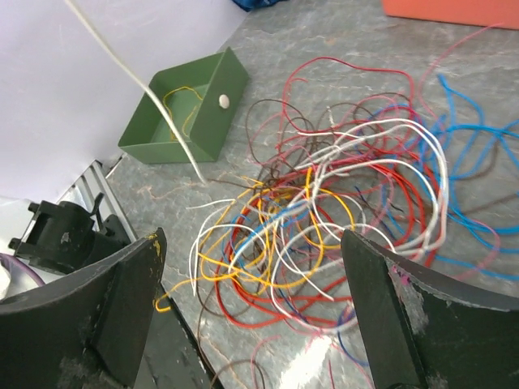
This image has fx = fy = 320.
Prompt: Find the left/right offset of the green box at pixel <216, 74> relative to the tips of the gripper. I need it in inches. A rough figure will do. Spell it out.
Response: left two inches

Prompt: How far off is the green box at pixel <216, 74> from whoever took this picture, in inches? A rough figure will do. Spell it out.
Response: nineteen inches

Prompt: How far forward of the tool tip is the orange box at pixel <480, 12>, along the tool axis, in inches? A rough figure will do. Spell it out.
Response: twelve inches

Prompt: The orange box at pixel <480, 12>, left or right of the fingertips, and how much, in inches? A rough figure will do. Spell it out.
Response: right ten inches

